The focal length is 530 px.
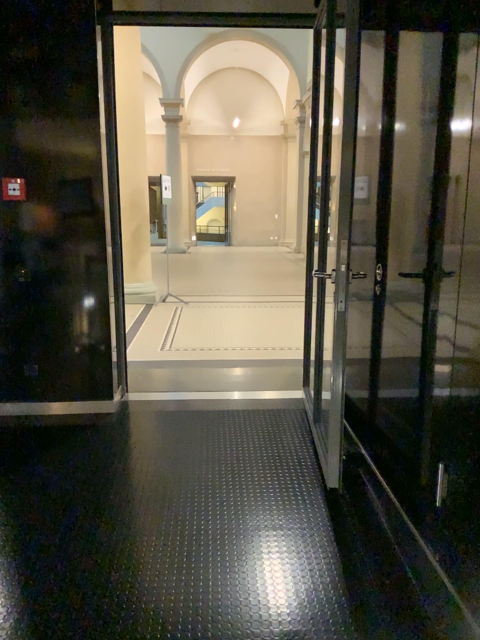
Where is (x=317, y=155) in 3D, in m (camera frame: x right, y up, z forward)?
(0.43, 0.87, 2.92)

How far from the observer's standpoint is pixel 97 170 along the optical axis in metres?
3.28

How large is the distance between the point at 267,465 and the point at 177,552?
32.9 inches

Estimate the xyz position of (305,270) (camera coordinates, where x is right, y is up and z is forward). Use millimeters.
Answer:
(385, 251, 3100)

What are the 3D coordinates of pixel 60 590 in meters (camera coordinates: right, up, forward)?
(-0.69, -1.07, 2.05)

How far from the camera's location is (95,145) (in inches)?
128

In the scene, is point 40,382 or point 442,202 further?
point 40,382

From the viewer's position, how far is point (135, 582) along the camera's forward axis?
6.84 feet

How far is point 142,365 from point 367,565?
9.39ft

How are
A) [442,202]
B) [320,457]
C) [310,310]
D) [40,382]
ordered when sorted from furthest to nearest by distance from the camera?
[40,382] → [310,310] → [320,457] → [442,202]

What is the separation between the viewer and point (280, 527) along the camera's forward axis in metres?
2.41

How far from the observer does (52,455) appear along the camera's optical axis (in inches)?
119

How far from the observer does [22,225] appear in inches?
131

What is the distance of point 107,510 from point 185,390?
1.59 m

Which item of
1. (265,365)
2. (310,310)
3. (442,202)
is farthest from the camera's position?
(265,365)

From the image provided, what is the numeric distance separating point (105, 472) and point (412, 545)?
1.59 metres

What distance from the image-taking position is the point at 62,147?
3264mm

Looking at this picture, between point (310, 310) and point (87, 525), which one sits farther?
point (310, 310)

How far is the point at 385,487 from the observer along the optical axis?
246cm

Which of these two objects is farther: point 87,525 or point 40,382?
point 40,382

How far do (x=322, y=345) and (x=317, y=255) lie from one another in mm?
529

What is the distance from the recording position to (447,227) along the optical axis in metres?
2.35

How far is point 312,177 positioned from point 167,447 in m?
1.77
